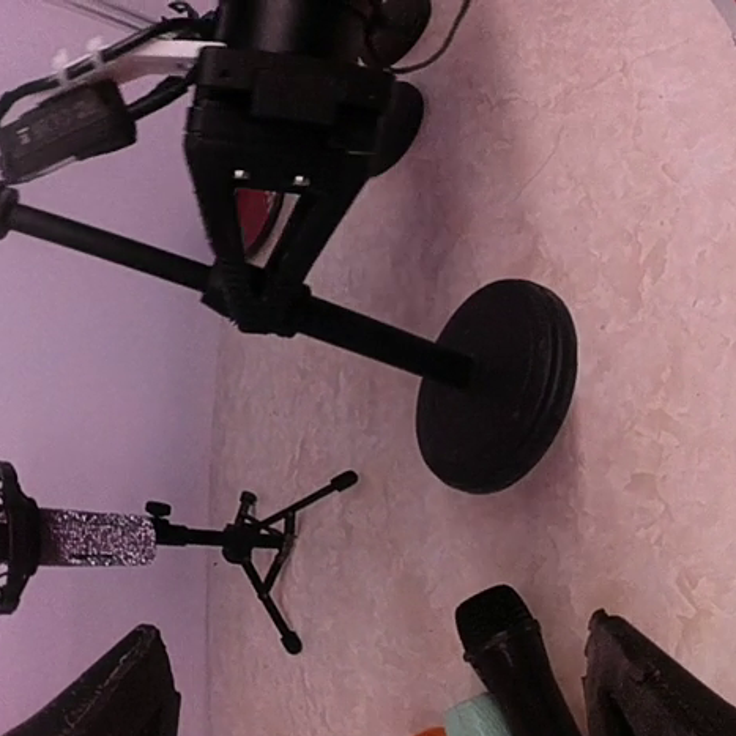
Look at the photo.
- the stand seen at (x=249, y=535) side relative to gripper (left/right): left
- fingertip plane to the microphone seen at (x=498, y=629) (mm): 137
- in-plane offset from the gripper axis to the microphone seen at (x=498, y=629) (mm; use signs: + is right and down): [+72, +170]
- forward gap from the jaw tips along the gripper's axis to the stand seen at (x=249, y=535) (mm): 310
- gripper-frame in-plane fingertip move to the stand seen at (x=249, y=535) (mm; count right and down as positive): [-110, +252]
